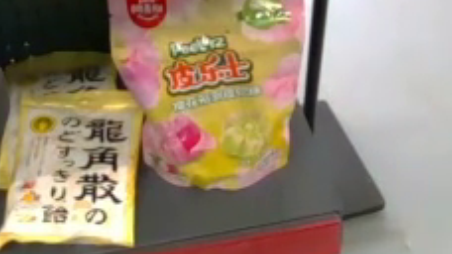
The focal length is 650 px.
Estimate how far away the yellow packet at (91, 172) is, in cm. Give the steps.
True span: about 11.9 cm
Opposite edges: (17, 167), (136, 175)
Apparent span = sqrt((136 - 17)^2 + (175 - 167)^2) = 119 px
Distance = focal length * true span / apparent span = 650 * 11.9 / 119 = 65.0 cm
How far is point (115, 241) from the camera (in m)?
0.607
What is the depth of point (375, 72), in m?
1.480
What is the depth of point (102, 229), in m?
0.612
